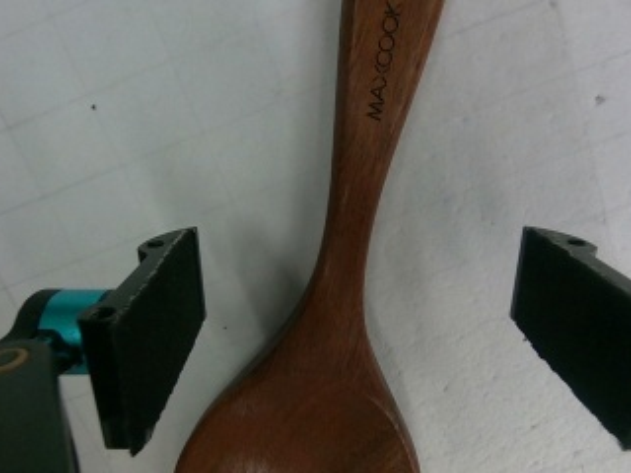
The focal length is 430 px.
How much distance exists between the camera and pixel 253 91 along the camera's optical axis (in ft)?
0.352

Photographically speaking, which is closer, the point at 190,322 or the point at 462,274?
the point at 190,322

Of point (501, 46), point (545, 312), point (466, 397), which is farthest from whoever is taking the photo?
point (466, 397)

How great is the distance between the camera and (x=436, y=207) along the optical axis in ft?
0.373

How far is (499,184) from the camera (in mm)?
112

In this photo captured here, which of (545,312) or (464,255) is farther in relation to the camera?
(464,255)

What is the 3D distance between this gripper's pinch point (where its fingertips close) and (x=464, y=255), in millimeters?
33

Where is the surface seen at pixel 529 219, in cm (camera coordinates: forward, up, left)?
(11.4, 0.4, -5.7)

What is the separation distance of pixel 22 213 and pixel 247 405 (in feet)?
0.260

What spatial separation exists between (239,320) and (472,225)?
69 millimetres

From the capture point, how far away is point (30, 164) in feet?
0.367

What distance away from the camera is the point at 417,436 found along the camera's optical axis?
13.0 cm

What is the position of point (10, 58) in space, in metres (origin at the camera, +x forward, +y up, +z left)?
(0.106, 0.045, 0.076)

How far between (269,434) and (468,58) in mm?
105

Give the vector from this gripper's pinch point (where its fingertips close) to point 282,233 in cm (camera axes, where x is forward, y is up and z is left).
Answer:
(0.3, 0.7, 1.7)

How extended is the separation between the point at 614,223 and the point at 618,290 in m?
0.061

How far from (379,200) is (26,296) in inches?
4.04

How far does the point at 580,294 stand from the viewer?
0.239 ft

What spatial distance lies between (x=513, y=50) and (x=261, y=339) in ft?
0.330

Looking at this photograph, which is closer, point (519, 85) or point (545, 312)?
point (545, 312)

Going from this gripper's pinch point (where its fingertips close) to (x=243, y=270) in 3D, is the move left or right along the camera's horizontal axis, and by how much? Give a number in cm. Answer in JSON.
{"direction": "left", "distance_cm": 2.8}

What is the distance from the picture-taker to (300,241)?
116 mm

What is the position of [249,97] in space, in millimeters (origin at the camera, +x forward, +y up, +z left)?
(108, 35, 17)

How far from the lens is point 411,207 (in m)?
0.114

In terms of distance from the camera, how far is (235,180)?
113 mm

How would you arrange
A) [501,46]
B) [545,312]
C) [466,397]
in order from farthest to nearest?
[466,397], [501,46], [545,312]

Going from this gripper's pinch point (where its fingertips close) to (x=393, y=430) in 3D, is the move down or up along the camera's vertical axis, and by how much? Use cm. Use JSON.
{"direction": "down", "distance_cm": 4.1}
